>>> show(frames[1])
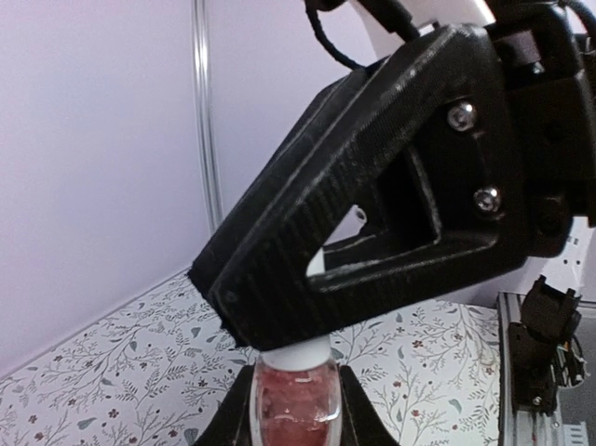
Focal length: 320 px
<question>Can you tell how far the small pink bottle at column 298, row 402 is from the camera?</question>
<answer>It's about 6.6 centimeters away.</answer>
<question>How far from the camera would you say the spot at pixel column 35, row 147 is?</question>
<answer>Its depth is about 42.2 centimeters.</answer>
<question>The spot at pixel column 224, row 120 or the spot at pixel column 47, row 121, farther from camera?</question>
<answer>The spot at pixel column 224, row 120, I'd say.</answer>
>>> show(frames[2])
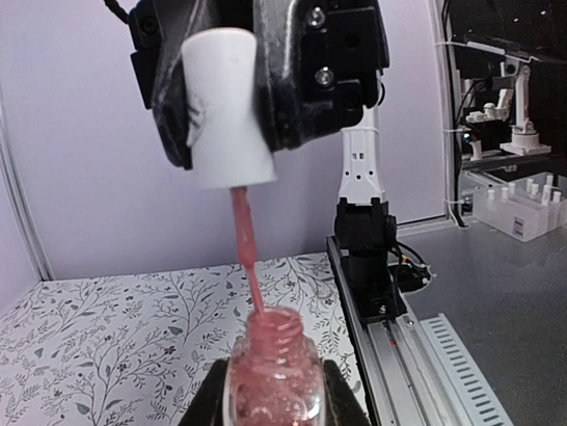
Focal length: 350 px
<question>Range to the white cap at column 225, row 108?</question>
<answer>6.0 centimeters.</answer>
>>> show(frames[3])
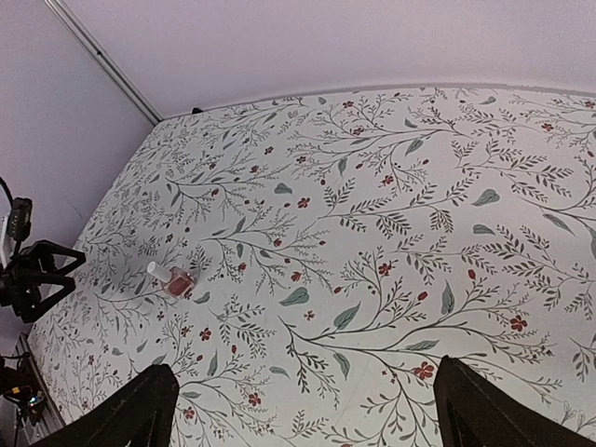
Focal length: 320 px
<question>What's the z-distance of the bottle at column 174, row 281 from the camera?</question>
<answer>It's roughly 38.0 centimeters from the lens.</answer>
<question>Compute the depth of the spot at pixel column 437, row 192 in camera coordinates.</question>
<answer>It's 31.9 centimeters away.</answer>
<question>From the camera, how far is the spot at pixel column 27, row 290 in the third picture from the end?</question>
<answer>It's about 42.7 centimeters away.</answer>
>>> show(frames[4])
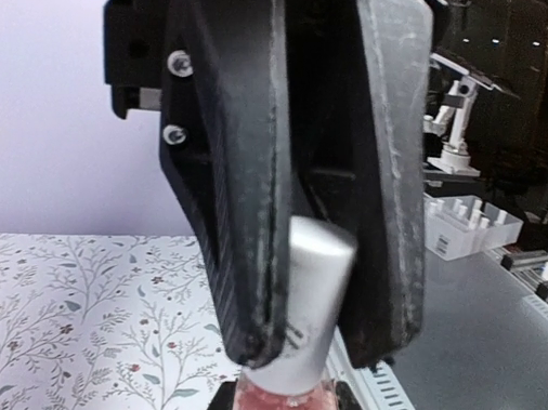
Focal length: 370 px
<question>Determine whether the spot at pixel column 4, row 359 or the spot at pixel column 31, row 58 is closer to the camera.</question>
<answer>The spot at pixel column 4, row 359 is closer to the camera.</answer>
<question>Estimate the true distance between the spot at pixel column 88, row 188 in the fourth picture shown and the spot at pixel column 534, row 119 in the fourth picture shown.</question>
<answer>roughly 430.9 centimeters</answer>
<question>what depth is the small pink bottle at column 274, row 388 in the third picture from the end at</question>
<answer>That's 6.7 centimeters.</answer>
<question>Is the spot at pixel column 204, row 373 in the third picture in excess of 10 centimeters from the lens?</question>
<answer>Yep</answer>
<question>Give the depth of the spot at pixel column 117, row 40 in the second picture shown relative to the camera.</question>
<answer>About 61.4 centimeters.</answer>
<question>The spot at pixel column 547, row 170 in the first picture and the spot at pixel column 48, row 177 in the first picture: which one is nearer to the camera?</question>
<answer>The spot at pixel column 547, row 170 in the first picture, I think.</answer>
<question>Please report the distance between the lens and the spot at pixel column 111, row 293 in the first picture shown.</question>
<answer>Depth: 59.9 centimeters.</answer>
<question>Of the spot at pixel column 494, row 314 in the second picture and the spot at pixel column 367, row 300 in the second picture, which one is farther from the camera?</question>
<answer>The spot at pixel column 367, row 300 in the second picture is further away.</answer>
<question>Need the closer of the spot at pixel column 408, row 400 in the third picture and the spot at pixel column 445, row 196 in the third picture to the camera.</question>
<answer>the spot at pixel column 408, row 400 in the third picture</answer>
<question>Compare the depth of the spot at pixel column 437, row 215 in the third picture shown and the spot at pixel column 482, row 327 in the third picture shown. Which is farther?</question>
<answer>It's the spot at pixel column 437, row 215 in the third picture shown.</answer>
